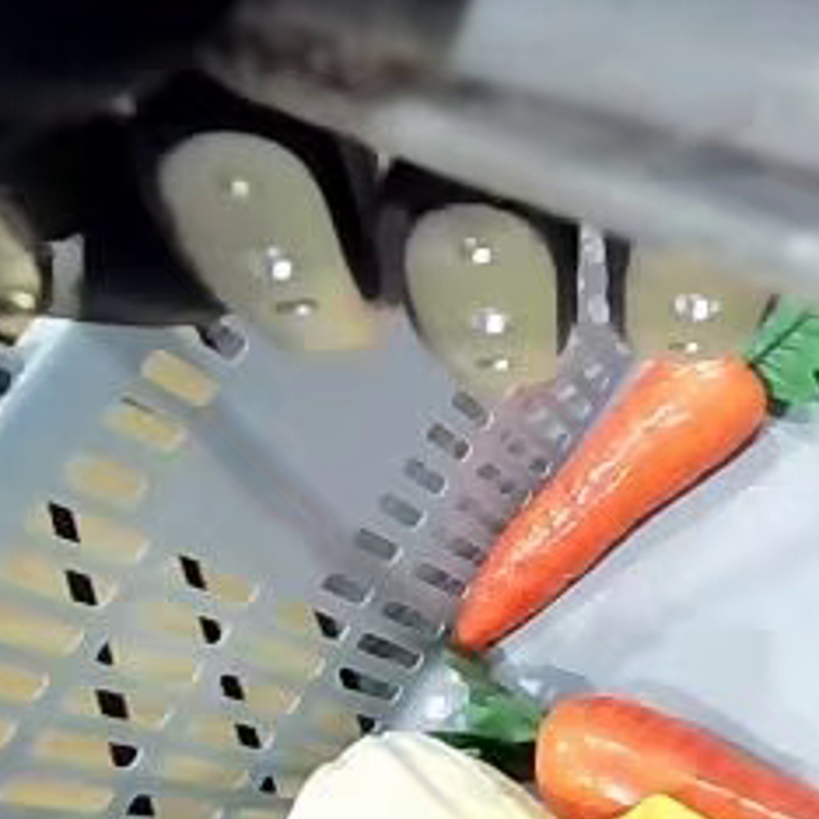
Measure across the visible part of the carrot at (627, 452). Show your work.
True size ≈ 3.6 cm
Endpoints: (600, 416), (665, 503)
Apparent size = √((665 - 600)² + (503 - 416)²) = 109 px
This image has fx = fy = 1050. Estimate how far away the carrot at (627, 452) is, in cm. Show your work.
Depth = focal length · true size / apparent size = 1050 · 3.6 / 109 = 34.7 cm
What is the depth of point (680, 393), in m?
0.345
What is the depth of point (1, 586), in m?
0.234
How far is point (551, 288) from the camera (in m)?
0.087
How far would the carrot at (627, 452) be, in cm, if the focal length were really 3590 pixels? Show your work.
Depth = focal length · true size / apparent size = 3590 · 3.6 / 109 = 118.6 cm
